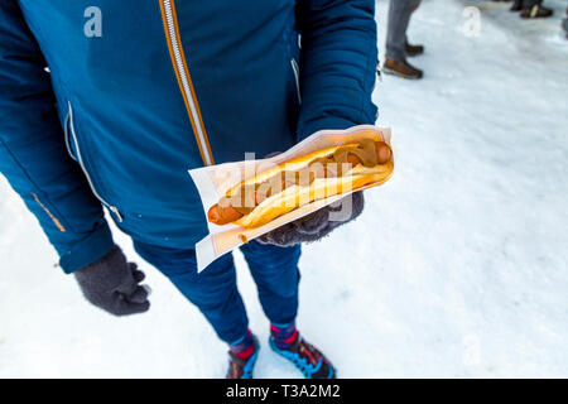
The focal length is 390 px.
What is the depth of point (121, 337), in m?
1.02
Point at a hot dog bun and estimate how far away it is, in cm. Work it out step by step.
Location: (304, 190)
Edge pixels: (208, 217), (390, 155)
Span in the image = sqrt((390 - 208)^2 + (217 - 155)^2) = 192 px
Physical span: about 20.3 cm
Depth = focal length * physical span / span in the image = 390 * 20.3 / 192 = 41.2 cm
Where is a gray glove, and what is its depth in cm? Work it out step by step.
Location: (317, 222)
Edge pixels: (260, 243), (364, 202)
Span in the image = sqrt((364 - 260)^2 + (243 - 202)^2) = 112 px
Physical span: about 12.8 cm
Depth = focal length * physical span / span in the image = 390 * 12.8 / 112 = 44.6 cm
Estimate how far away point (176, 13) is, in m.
0.39
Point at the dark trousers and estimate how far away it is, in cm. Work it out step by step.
Location: (225, 287)
Edge pixels: (136, 251), (297, 294)
Span in the image = sqrt((297 - 136)^2 + (294 - 251)^2) = 167 px
Physical span: about 30.0 cm
Depth = focal length * physical span / span in the image = 390 * 30.0 / 167 = 70.1 cm
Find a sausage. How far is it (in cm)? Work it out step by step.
Location: (235, 215)
Edge pixels: (208, 220), (390, 149)
Span in the image = sqrt((390 - 208)^2 + (220 - 149)^2) = 195 px
Physical span: about 21.5 cm
Depth = focal length * physical span / span in the image = 390 * 21.5 / 195 = 43.0 cm
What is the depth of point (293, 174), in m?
0.42
